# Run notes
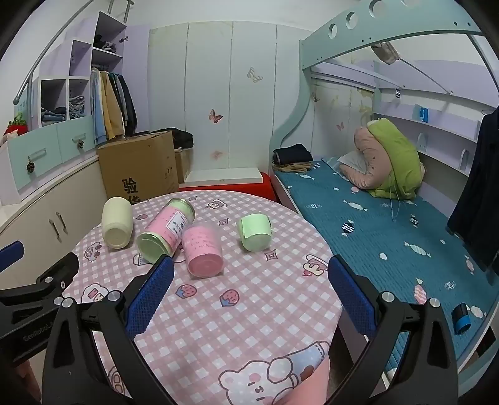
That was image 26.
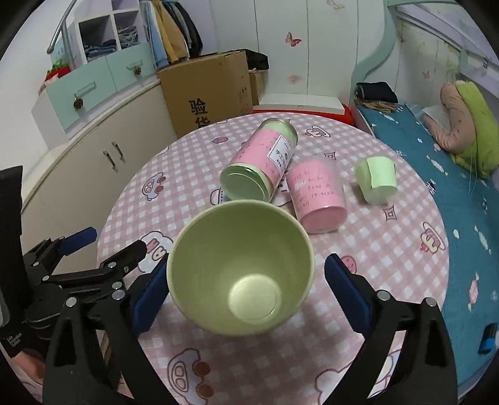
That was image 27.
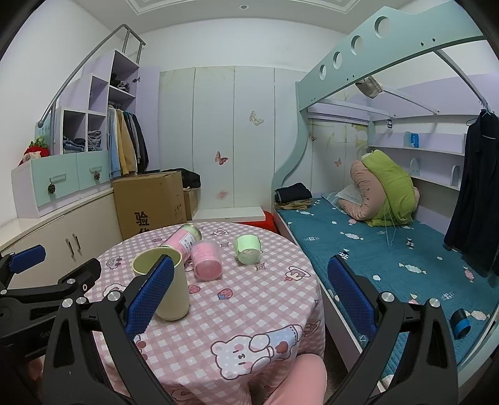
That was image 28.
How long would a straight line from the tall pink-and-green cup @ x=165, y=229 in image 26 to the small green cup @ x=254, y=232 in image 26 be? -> 0.148 meters
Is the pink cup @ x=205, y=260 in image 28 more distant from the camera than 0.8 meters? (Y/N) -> N
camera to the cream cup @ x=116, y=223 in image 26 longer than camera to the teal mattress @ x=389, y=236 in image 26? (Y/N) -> N
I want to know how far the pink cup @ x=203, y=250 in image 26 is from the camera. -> 0.263 meters
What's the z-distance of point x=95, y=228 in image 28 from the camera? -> 0.905 meters
